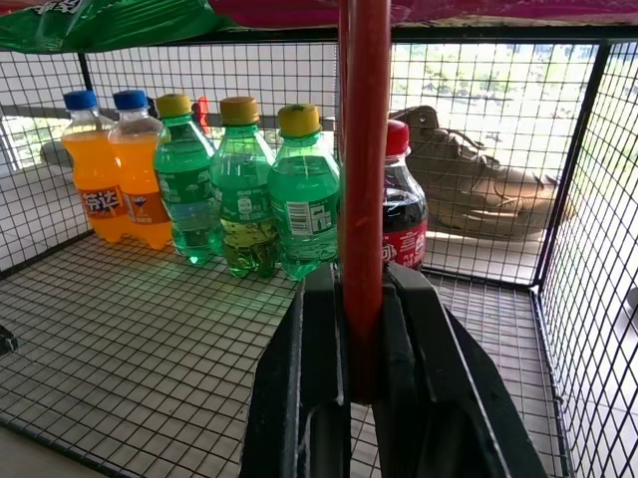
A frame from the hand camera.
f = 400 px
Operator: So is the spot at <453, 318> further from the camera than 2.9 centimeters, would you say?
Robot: Yes
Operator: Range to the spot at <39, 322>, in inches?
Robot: It's about 12.7 inches away.
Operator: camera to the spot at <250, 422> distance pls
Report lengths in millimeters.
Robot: Its depth is about 57 millimeters.
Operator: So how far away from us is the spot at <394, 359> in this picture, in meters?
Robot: The spot at <394, 359> sits about 0.062 meters away.
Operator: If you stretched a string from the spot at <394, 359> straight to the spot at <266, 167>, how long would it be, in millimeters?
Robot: About 282 millimeters apart.
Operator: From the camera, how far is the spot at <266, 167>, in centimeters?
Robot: Somewhere near 32.8 centimeters.
